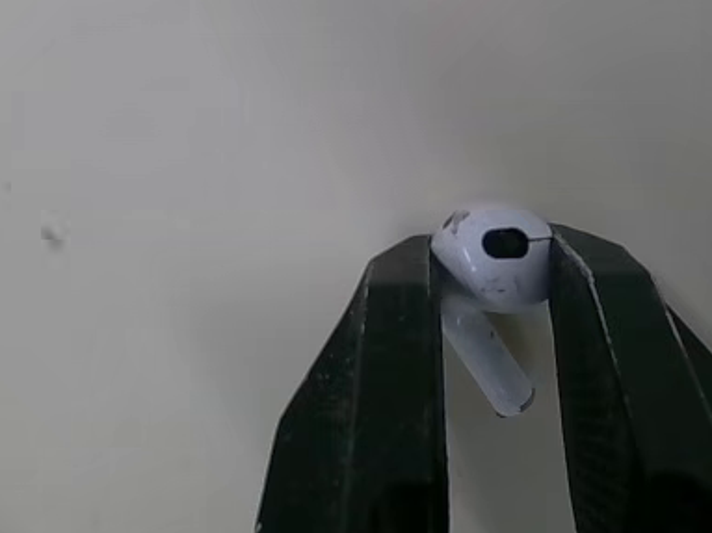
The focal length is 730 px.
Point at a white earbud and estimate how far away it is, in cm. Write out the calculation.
Position in the image: (491, 246)
Opposite edges: (481, 389), (493, 204)
Size in the image = √((493 − 481)² + (389 − 204)²) = 185 px
Physical size ≈ 2.5 cm
Depth = focal length × physical size / size in the image = 730 × 2.5 / 185 = 9.9 cm
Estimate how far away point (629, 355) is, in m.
0.07
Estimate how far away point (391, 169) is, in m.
0.10
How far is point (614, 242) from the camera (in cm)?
9.9
